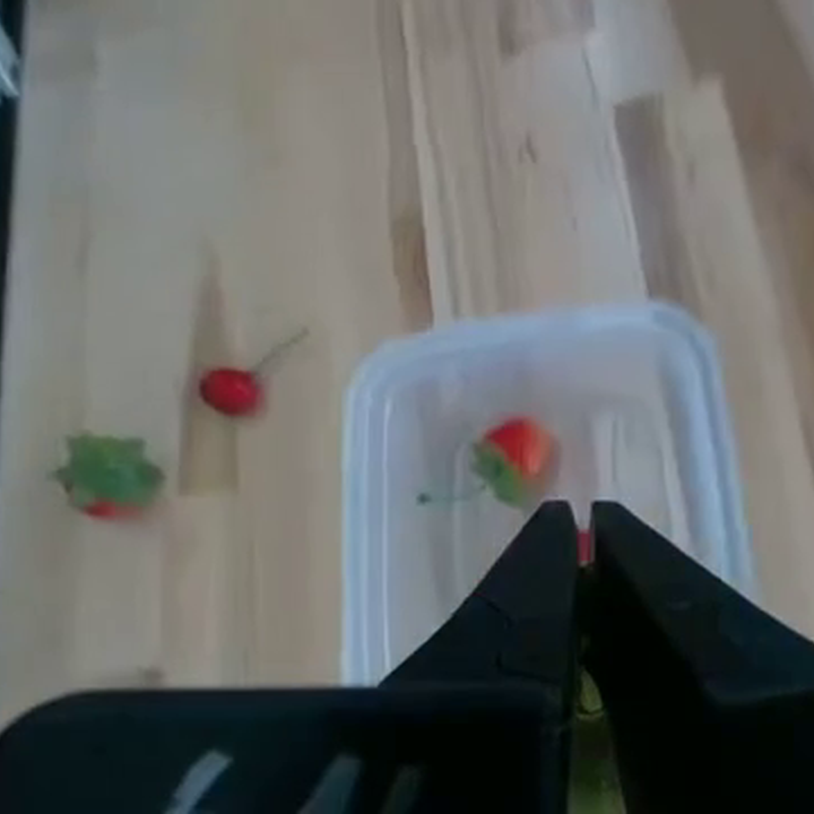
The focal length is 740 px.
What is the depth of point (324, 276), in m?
0.328
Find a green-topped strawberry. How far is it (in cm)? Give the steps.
Pixel: (109, 478)
Endpoints: (104, 517), (112, 436)
Span in pixels = √((112 - 104)² + (517 - 436)²) = 81 px
Real span ≈ 3.5 cm
Distance from the camera = focal length × real span / span in pixels = 740 × 3.5 / 81 = 32.0 cm
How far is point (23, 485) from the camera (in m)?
0.345
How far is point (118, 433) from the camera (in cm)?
33.7
